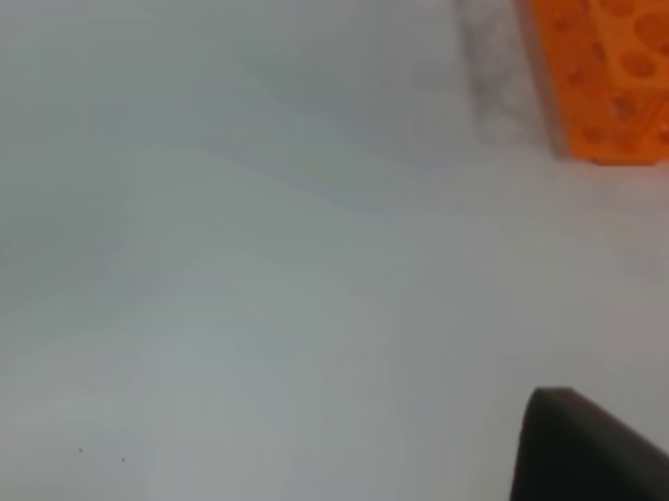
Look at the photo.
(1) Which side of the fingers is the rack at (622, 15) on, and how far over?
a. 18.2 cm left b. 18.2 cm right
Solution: b.
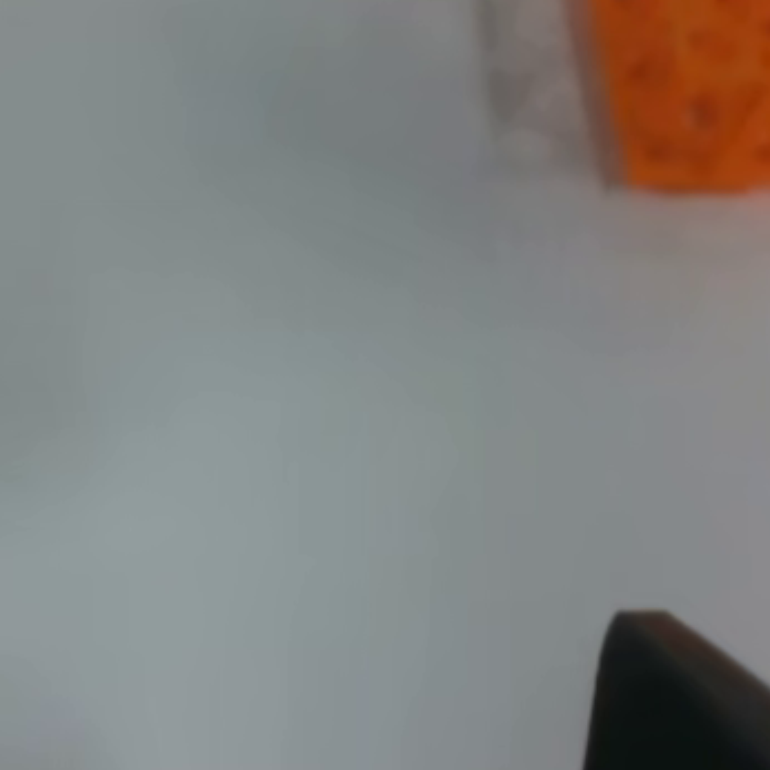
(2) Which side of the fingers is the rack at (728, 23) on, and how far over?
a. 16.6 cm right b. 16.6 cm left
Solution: a.
